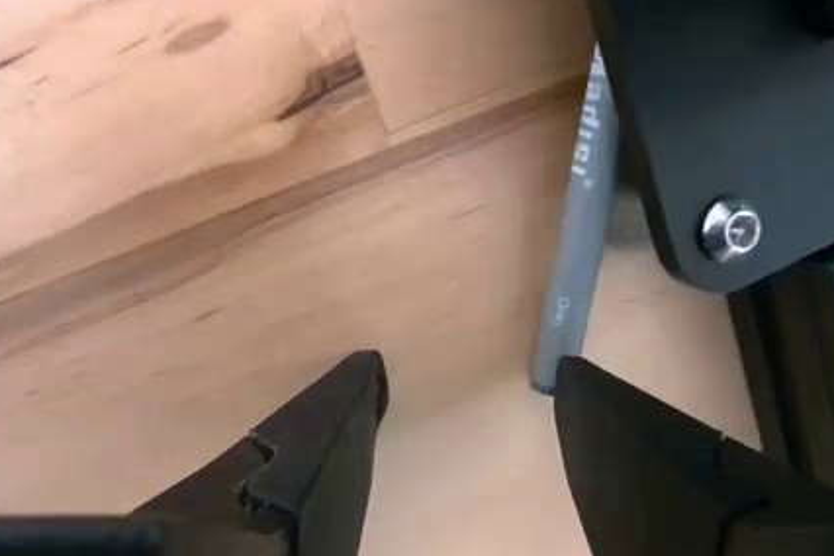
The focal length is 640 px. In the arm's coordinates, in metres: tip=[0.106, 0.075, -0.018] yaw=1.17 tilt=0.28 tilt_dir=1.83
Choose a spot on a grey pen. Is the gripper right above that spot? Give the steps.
Grey pen: at (572, 231)
Where the gripper would land: (469, 378)
Offset right in the image ~ 0.015 m
Offset up in the image ~ 0.025 m
Image right, in the arm's axes = (cos(yaw), sin(yaw)) = (cos(1.17), sin(1.17)) = (0.390, 0.921)
Image up, in the arm's axes = (-sin(yaw), cos(yaw)) = (-0.921, 0.390)
Move = offset right * image right + offset up * image up = 0.015 * (0.390, 0.921) + 0.025 * (-0.921, 0.390) = (-0.017, 0.024) m
Goal = tip + move = (0.106, 0.075) + (-0.017, 0.024) = (0.089, 0.099) m
Distance to move = sqrt((-0.017)**2 + 0.024**2) = 0.029 m
Lined up (within 0.02 m)? 0.029 >= 0.02, so no
